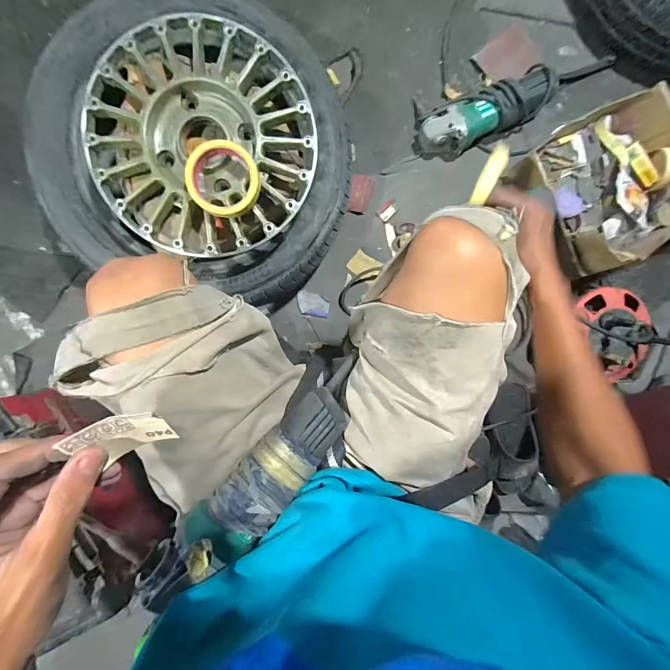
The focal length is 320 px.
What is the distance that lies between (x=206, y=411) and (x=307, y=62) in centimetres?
55.0

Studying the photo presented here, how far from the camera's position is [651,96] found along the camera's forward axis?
0.635 meters

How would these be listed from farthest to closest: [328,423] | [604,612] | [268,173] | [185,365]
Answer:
[268,173] > [328,423] > [185,365] > [604,612]

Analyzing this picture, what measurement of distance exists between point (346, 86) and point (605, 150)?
1.824 ft

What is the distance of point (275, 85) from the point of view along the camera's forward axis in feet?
1.447

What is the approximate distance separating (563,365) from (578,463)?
103 mm

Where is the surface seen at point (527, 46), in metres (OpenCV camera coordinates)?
(0.410, -0.615, 0.679)

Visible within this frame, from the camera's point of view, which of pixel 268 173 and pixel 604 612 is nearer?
pixel 604 612

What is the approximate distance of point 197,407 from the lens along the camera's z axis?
0.309 meters

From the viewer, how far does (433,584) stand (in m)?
0.241

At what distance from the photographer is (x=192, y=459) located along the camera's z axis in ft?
1.060

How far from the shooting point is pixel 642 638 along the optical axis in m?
0.173

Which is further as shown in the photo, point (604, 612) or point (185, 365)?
point (185, 365)

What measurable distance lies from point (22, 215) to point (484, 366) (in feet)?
2.935

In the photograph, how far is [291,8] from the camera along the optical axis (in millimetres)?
621

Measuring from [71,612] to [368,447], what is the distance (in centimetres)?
59.3

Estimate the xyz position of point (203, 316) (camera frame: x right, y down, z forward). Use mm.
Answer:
(-130, -18, 316)

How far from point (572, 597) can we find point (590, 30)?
993mm

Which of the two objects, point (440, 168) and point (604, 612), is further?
point (440, 168)

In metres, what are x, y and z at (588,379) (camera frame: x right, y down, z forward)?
(0.269, 0.047, 0.338)

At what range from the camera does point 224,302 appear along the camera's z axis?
343 mm

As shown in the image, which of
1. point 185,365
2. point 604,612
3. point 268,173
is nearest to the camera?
point 604,612

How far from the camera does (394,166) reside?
69.0 cm
